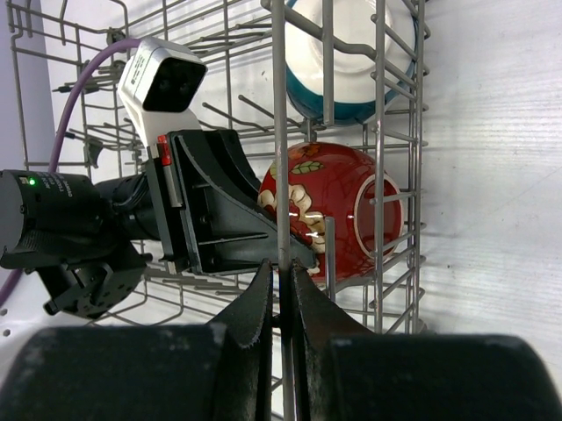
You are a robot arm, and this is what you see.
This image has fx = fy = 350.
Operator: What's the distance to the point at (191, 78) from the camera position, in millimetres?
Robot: The depth is 236 millimetres.
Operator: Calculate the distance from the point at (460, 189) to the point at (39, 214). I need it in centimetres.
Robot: Around 31.4 centimetres.
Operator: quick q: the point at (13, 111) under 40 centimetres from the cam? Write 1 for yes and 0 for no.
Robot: 0
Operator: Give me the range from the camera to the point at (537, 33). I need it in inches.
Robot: The point at (537, 33) sits about 9.6 inches away.
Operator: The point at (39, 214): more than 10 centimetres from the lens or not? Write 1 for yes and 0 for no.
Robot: 1
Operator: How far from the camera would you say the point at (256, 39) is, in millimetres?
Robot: It's 365 millimetres away.
